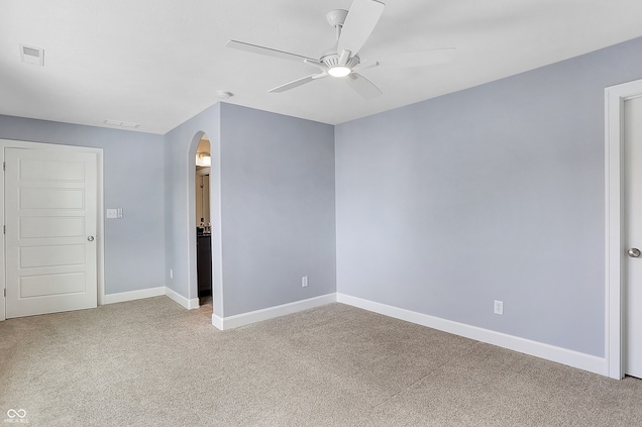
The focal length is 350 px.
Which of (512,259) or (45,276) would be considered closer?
(512,259)

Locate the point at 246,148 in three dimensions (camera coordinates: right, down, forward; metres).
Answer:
(-0.81, -0.70, 3.81)

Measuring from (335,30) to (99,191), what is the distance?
399 cm

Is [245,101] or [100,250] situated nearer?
[245,101]

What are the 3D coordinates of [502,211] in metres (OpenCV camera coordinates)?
(1.59, -0.02, 3.08)

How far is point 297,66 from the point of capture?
107 inches

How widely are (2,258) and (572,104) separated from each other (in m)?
5.84

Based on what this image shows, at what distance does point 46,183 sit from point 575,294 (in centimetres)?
553

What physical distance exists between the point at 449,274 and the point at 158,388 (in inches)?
105

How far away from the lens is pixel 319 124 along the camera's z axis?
4498mm

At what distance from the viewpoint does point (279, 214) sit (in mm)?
4086

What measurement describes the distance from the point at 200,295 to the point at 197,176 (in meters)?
2.31

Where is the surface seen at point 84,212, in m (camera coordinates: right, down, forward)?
(-3.00, -0.01, 4.45)

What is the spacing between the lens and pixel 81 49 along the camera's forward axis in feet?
7.87

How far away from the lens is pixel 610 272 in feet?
8.15

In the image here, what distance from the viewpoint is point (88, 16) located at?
2.00m

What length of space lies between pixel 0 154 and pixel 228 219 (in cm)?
276

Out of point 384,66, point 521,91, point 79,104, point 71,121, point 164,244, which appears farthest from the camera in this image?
point 164,244

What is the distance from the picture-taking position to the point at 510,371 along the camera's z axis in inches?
103

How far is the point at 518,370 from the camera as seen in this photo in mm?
2625

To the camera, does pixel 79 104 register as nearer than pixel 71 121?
Yes

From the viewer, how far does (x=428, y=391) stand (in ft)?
7.77

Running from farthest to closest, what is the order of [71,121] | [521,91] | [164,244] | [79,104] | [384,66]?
[164,244], [71,121], [79,104], [521,91], [384,66]
